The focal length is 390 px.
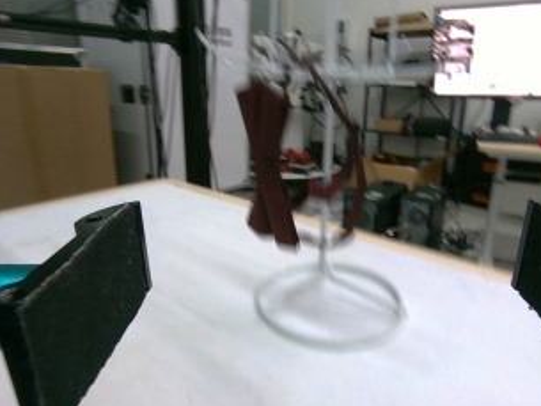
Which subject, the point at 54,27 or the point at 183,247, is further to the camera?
the point at 54,27

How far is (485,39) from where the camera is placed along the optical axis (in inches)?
58.38

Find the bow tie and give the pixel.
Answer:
(272, 155)

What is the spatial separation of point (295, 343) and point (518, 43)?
1.64 metres

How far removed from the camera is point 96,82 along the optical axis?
6.439ft

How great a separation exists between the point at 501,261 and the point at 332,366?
75.73 inches

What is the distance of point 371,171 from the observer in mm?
2843

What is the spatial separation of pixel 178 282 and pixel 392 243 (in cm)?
26.8

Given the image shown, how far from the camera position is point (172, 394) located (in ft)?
0.84

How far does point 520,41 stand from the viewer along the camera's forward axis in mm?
1423

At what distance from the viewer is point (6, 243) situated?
488 mm

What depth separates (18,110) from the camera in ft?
5.74

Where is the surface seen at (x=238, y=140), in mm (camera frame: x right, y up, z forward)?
(-233, 463, 2886)

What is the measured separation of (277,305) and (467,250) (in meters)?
1.92

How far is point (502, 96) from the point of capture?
152.1cm

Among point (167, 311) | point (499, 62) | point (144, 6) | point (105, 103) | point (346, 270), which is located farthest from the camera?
point (105, 103)

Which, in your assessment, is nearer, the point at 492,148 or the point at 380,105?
the point at 492,148

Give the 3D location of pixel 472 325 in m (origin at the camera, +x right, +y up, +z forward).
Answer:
(0.174, -0.105, 0.322)
